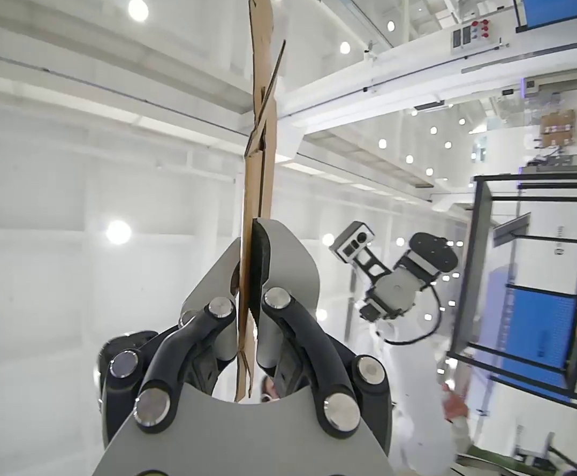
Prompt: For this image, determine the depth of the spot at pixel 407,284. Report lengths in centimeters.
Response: around 36.6 cm

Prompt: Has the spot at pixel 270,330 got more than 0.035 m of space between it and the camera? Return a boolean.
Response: true

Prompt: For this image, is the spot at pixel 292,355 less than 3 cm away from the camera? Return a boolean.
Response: false

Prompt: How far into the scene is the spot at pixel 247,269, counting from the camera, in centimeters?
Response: around 10.8 cm

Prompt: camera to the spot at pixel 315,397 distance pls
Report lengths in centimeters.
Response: around 6.3 cm

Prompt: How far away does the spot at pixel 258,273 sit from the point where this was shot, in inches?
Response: around 4.2 in

